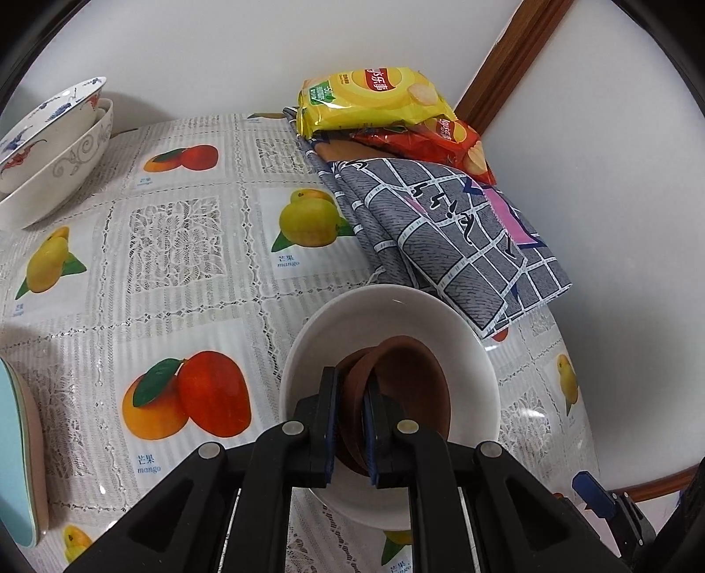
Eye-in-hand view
* **camera-nearest of the spot at (306, 332) and the folded grey checked cloth seen at (441, 234):** spot at (306, 332)
* **shallower of the spot at (422, 135) and the brown bowl seen at (410, 379):** brown bowl seen at (410, 379)
* **far object the spot at (126, 371) vs the spot at (334, 136):** spot at (334, 136)
